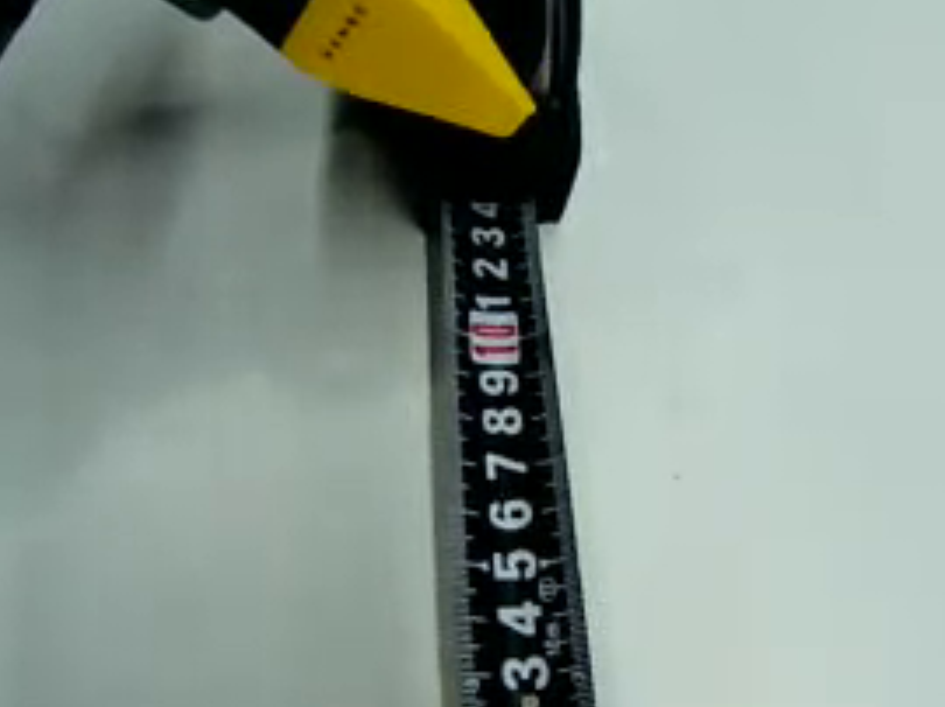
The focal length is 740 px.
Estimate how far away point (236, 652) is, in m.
0.137
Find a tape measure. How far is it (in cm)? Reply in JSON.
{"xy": [516, 642], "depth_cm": 12.5}
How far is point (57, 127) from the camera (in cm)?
21.5
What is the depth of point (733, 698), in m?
0.133
